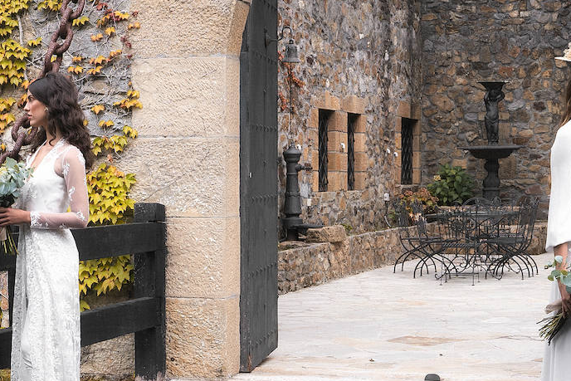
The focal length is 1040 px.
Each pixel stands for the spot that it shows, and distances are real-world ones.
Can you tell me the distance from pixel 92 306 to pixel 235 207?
107 centimetres

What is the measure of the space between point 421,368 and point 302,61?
6.27 m

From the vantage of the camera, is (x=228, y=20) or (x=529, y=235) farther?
(x=529, y=235)

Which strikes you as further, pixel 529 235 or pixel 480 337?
pixel 529 235

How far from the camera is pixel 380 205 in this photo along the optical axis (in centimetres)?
1577

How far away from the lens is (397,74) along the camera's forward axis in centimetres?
1687

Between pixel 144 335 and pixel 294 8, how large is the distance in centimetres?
655

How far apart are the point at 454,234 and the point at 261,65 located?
769 centimetres

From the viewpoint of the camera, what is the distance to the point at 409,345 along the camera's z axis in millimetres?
7624

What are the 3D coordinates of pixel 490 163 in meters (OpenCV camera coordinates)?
(3.22, -0.43, 16.50)

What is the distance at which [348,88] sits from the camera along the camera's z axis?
561 inches

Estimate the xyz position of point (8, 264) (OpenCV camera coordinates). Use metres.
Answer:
(-1.29, 0.34, 4.81)

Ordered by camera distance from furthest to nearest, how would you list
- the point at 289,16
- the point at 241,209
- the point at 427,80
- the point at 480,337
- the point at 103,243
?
the point at 427,80, the point at 289,16, the point at 480,337, the point at 241,209, the point at 103,243

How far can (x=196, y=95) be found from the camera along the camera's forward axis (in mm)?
6245

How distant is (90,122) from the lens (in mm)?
6415

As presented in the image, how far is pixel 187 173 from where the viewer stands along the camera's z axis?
624 centimetres

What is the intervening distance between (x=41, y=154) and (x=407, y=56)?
13628 mm

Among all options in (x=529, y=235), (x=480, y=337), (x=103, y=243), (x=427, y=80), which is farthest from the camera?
(x=427, y=80)

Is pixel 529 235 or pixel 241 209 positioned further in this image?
pixel 529 235

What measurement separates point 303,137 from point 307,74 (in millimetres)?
775

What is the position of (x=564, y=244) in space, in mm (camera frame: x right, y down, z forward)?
(977, 190, 3663)

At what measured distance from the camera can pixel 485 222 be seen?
15.0 meters

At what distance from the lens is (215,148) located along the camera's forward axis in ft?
20.4
